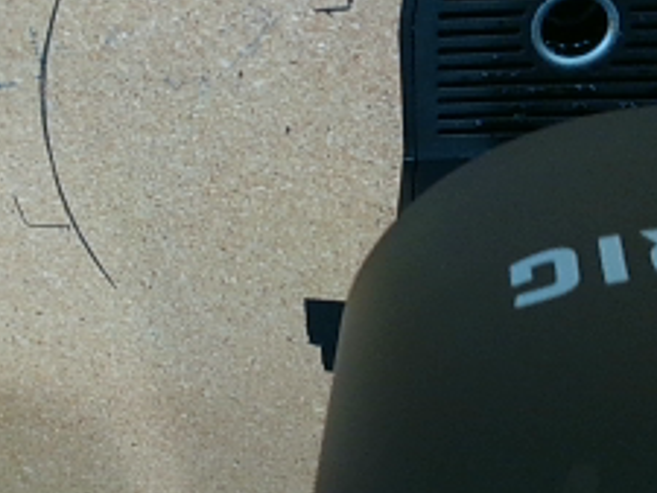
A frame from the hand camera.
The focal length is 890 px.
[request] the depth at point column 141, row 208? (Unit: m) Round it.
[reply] 0.42 m
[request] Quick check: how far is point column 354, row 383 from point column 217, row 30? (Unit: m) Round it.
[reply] 0.25 m
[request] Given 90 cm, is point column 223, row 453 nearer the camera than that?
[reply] yes
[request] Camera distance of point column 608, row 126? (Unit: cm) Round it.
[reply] 14 cm
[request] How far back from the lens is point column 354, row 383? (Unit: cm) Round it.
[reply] 14 cm
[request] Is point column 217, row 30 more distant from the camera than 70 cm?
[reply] no
